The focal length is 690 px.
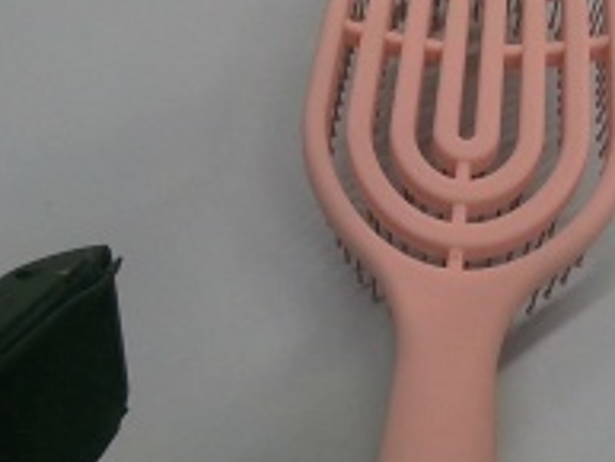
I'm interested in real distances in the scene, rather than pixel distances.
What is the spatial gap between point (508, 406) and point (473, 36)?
88 mm

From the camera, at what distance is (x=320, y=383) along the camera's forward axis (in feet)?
0.515

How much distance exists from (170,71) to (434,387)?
124 mm

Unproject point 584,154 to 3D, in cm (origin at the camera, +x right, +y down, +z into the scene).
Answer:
(6.1, -1.7, 14.5)

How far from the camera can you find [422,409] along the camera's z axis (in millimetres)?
126

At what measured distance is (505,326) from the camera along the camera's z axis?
0.136m

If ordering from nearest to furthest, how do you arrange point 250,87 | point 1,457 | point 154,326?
point 1,457, point 154,326, point 250,87

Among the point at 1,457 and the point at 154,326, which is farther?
the point at 154,326

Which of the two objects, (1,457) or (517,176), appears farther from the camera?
(517,176)

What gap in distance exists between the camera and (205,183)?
7.26 inches

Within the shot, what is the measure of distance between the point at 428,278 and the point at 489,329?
0.016m

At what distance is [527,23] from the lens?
0.161m

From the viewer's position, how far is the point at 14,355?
2.82 inches

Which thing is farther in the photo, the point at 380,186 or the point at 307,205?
the point at 307,205

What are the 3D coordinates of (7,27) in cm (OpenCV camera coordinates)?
(-8.8, -6.0, 21.4)

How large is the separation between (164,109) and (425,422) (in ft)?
0.383

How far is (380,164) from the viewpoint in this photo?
0.160 m

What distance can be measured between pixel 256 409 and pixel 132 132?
8.5 centimetres

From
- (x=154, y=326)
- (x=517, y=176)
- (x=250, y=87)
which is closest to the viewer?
(x=517, y=176)

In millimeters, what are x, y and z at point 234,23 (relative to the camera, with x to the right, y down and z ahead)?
(-22, -62, 212)

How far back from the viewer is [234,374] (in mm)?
159

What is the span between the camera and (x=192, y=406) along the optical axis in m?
0.156
